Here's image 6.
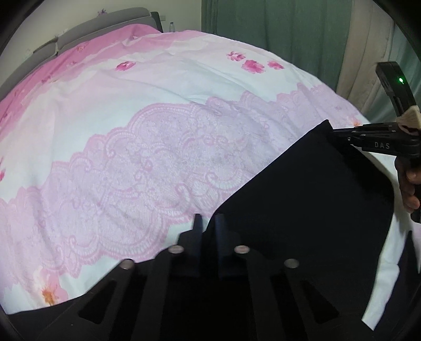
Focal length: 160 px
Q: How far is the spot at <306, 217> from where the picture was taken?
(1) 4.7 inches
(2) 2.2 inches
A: (1) 4.7 inches
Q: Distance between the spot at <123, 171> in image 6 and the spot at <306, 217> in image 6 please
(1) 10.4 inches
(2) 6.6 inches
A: (2) 6.6 inches
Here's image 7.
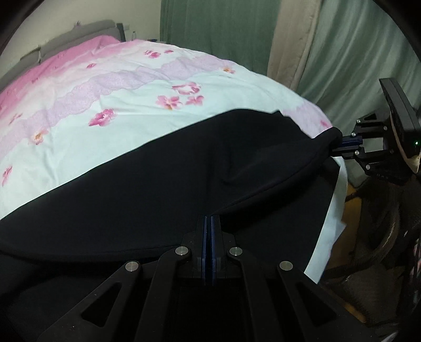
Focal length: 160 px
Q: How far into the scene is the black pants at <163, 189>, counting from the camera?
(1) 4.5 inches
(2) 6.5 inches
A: (2) 6.5 inches
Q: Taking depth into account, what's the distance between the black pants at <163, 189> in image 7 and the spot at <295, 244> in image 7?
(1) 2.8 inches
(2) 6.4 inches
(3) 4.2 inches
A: (2) 6.4 inches
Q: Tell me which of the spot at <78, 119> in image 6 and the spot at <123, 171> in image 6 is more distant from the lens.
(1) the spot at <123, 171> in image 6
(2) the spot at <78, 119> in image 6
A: (2) the spot at <78, 119> in image 6
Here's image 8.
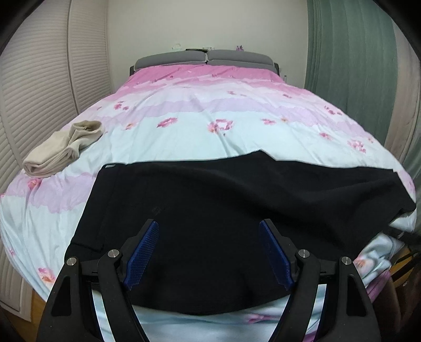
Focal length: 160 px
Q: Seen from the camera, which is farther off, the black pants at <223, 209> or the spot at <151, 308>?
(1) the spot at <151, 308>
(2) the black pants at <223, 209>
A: (2) the black pants at <223, 209>
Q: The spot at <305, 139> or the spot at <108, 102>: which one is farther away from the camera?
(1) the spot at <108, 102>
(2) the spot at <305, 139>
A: (1) the spot at <108, 102>
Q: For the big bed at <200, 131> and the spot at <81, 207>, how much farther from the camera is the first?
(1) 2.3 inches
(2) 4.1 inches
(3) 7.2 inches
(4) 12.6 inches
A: (3) 7.2 inches
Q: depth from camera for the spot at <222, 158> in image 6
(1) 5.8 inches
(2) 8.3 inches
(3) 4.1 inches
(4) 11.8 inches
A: (1) 5.8 inches
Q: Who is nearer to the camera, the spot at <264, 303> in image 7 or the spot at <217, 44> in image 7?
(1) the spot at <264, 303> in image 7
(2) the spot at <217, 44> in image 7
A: (1) the spot at <264, 303> in image 7
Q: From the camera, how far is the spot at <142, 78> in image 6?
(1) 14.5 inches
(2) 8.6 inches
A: (2) 8.6 inches
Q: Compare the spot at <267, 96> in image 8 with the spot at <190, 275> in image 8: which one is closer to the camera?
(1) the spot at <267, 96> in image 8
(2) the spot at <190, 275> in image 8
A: (2) the spot at <190, 275> in image 8
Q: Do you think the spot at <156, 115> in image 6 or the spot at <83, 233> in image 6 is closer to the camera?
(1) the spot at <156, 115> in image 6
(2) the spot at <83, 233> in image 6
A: (2) the spot at <83, 233> in image 6
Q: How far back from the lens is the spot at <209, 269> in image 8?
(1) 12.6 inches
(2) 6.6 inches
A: (2) 6.6 inches
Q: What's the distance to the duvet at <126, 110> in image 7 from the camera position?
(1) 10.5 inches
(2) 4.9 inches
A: (1) 10.5 inches
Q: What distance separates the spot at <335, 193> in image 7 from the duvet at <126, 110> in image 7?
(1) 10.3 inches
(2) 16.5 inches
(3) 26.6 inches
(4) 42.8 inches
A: (2) 16.5 inches
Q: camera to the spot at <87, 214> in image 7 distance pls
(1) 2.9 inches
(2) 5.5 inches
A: (2) 5.5 inches
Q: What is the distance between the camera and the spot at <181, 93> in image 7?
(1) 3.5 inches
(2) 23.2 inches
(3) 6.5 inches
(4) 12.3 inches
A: (4) 12.3 inches
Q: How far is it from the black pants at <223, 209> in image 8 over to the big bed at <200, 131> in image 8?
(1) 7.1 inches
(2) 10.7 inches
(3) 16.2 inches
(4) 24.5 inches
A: (2) 10.7 inches
